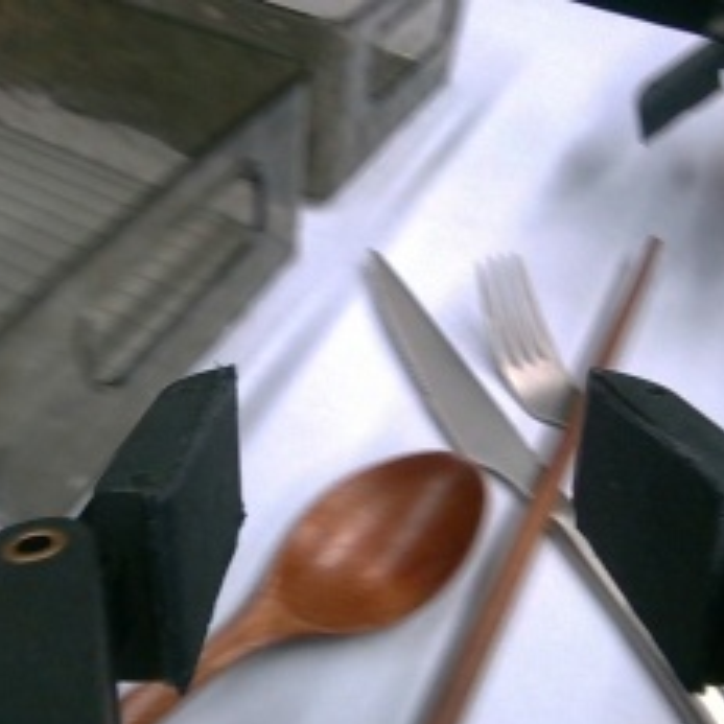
Question: If a horizontal line swept up the image from its bottom edge, which would it touch first, the fork at 537,377 or the chopstick at 499,603?
Answer: The chopstick.

Question: To drag the fork at 537,377 toward the middle of the image, which side of it do you hold, left or right?
Answer: Left.

